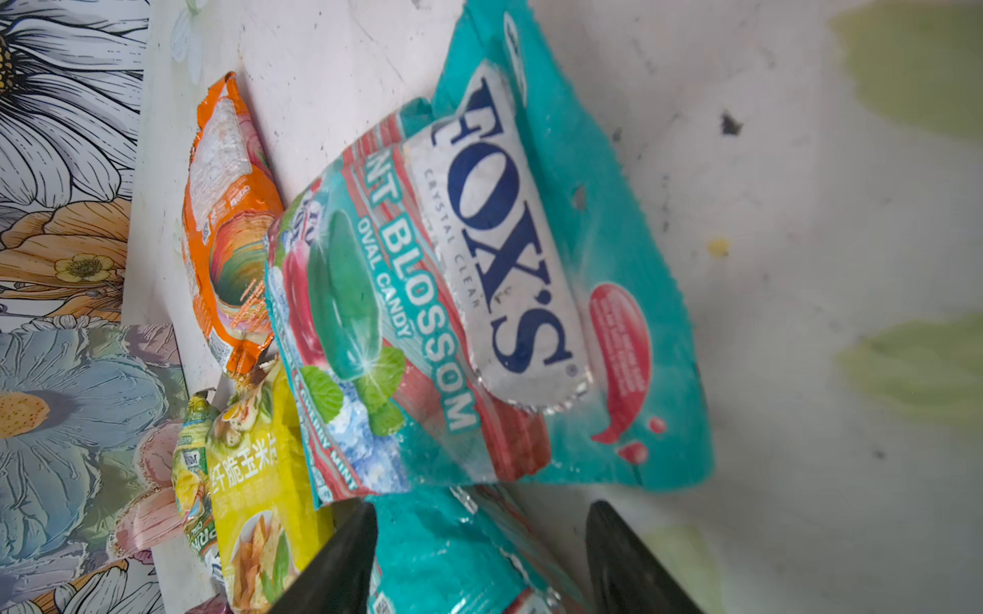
### If I poke the right side of the yellow packet near (271,529), as seen in the image, does it move closer to the teal packet near (479,318)?
no

### To drag the yellow packet near (271,529) away from the centre of the photo, which way should it be pulled, left or right?
left

### To pass between the teal packet near (479,318) and the orange packet near (233,205) without going around either, which side of the orange packet near (233,205) should the fingers skim past, right or left?
right

### Compared with the orange packet near (233,205), does the yellow packet near (271,529) have more room between it and the photo's top edge?
yes

